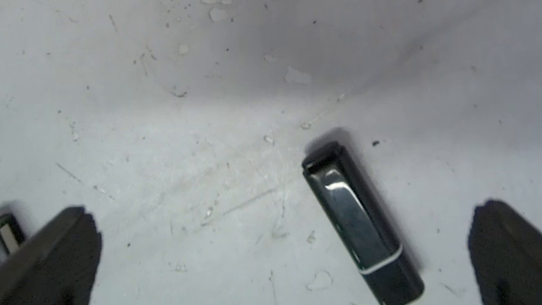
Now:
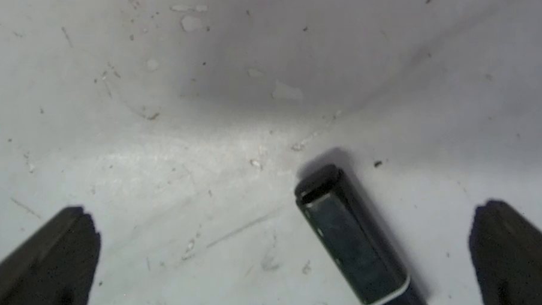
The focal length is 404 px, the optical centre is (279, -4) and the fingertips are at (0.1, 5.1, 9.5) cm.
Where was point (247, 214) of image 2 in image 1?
[260, 184]
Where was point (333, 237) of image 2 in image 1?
[334, 205]
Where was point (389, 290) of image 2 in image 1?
[383, 256]
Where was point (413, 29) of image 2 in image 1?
[408, 24]
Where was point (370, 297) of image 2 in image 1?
[367, 262]
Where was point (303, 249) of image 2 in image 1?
[309, 219]
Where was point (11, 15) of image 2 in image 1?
[67, 3]
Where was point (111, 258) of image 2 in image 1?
[139, 221]
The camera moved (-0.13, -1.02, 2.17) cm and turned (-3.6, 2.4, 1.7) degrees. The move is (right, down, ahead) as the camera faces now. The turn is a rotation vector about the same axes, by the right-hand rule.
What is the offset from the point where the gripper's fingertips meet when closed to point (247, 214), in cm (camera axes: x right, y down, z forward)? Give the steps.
Match in image 1: (260, 184)
Lens distortion: small
Corrected for the turn = (260, 184) rotated by (3.6, -2.4, -1.7) degrees = (249, 155)
Shift in y = 155 - 214 = -59 px
Pixels from centre = 155 - (-4) = 159 px
Depth = (focal length * move down - pixels from centre * move ahead) / shift = (404 * (-1.02) - 159 * 2.17) / (-59) = (-412.08 - 345.03) / (-59) = -757.11 / (-59) = 12.8 cm
Right of the camera: about -1.0 cm
Down from the camera: about 6.4 cm
From the fingertips = (right, down, depth) - fingertips = (-1.0, 6.4, 12.8) - (0.1, 5.1, 9.5) = (-1.1, 1.3, 3.3) cm
Between the fingers? no
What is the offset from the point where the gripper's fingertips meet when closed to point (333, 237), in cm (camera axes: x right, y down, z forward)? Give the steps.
Match in image 1: (334, 205)
Lens distortion: small
Corrected for the turn = (334, 205) rotated by (3.6, -2.4, -1.7) degrees = (321, 171)
Shift in y = 171 - 237 = -66 px
Pixels from centre = 171 - (-4) = 175 px
Depth = (focal length * move down - pixels from centre * move ahead) / shift = (404 * (-1.02) - 175 * 2.17) / (-66) = (-412.08 - 379.75) / (-66) = -791.83 / (-66) = 12.0 cm
Right of the camera: about 1.6 cm
Down from the camera: about 6.7 cm
From the fingertips = (right, down, depth) - fingertips = (1.6, 6.7, 12.0) - (0.1, 5.1, 9.5) = (1.5, 1.6, 2.5) cm
Between the fingers? no
